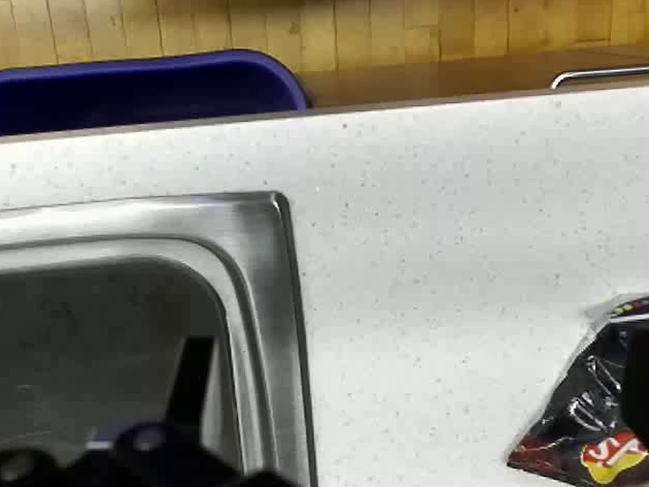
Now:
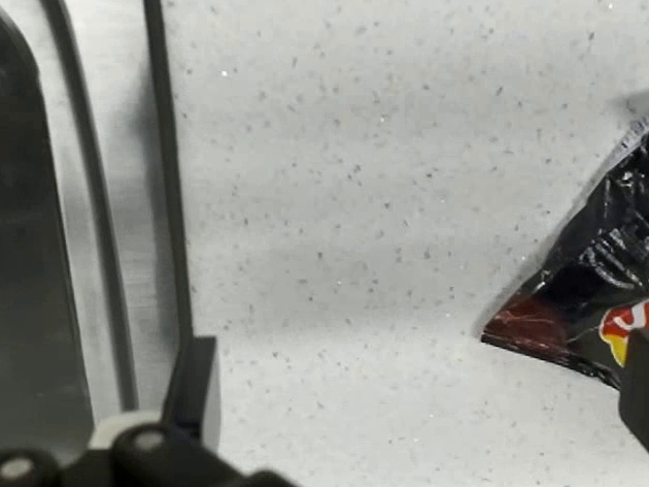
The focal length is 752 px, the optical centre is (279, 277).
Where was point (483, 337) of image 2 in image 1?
[508, 463]
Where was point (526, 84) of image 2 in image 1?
[520, 305]
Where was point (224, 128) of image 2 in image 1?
[335, 340]
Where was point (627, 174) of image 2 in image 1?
[590, 357]
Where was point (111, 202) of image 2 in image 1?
[267, 387]
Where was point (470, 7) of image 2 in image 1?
[481, 265]
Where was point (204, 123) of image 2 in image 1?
[323, 337]
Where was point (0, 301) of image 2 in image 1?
hidden
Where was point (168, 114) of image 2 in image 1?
[301, 333]
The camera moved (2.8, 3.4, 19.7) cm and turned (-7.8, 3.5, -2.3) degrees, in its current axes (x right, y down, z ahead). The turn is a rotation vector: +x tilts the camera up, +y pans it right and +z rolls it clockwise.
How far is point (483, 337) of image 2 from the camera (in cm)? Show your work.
Same point in image 1: (508, 463)
Lens distortion: small
Without the rotation = (508, 463) rotated by (7.8, -3.5, 2.3) degrees = (448, 363)
Disparity in x = 448 - 483 = -35 px
Pixels from centre = 448 - 279 = 169 px
Depth = (focal length * move right - pixels from centre * move ahead) / disparity = (752 * 2.8 - 169 * 19.7) / (-35) = (2105.6 - 3329.3) / (-35) = -1223.7 / (-35) = 35.0 cm
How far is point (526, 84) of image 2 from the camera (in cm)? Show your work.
Same point in image 1: (520, 305)
Lens distortion: small
Without the rotation = (520, 305) rotated by (7.8, -3.5, 2.3) degrees = (472, 211)
Disparity in y = 211 - 84 = 127 px
Pixels from centre = 211 - 277 = -66 px
Depth = (focal length * move down - pixels from centre * move ahead) / disparity = (752 * 3.4 - (-66) * 19.7) / 127 = (2556.8 - (-1300.2)) / 127 = 3857 / 127 = 30.4 cm
